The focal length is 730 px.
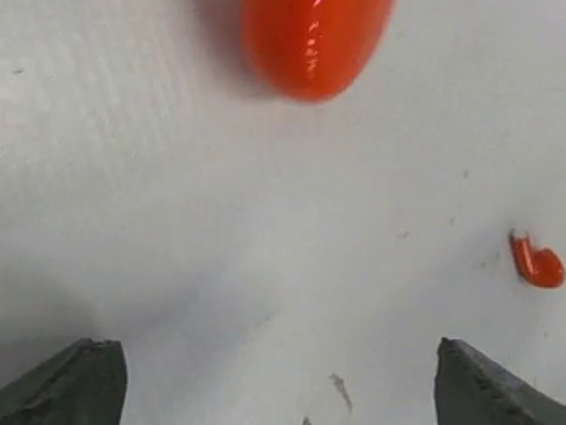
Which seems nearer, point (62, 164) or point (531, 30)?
point (62, 164)

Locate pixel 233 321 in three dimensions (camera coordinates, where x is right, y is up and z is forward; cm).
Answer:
(-1.2, -2.7, 17.6)

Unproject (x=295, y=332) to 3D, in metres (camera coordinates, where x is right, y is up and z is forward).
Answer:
(0.003, -0.032, 0.193)

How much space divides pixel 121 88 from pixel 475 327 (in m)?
0.17

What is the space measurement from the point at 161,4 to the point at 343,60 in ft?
0.13

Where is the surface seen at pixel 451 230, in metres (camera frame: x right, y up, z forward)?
(0.056, -0.006, 0.243)

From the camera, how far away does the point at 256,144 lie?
0.580 feet

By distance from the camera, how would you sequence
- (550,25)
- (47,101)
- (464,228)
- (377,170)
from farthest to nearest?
(550,25), (464,228), (377,170), (47,101)

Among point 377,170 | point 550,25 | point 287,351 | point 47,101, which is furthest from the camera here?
point 550,25

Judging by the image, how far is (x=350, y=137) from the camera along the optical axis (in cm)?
20.2

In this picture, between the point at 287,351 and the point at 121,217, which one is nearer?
the point at 121,217

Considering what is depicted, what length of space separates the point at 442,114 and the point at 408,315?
6.4 cm

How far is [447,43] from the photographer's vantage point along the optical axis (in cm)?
23.1

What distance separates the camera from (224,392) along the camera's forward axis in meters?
0.18

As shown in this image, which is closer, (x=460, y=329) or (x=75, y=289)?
(x=75, y=289)

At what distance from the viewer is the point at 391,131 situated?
0.21 m

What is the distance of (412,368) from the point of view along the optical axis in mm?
235

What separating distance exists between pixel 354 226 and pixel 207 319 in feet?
0.18

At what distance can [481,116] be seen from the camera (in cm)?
24.9

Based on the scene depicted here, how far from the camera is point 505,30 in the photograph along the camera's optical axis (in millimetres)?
255

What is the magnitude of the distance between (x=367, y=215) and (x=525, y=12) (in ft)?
0.36

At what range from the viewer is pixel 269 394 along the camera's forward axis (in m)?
0.19

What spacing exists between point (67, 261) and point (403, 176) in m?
0.11
